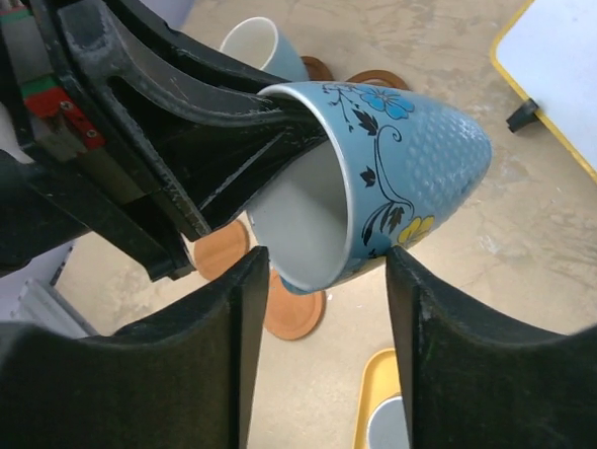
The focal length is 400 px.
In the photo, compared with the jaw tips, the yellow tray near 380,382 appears lower.
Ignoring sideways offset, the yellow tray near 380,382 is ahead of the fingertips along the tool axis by 3.7 centimeters.
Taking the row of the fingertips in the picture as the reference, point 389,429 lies below it.
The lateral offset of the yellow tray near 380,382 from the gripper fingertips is 5.3 centimeters to the right.
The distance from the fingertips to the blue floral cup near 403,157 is 4.5 centimeters.
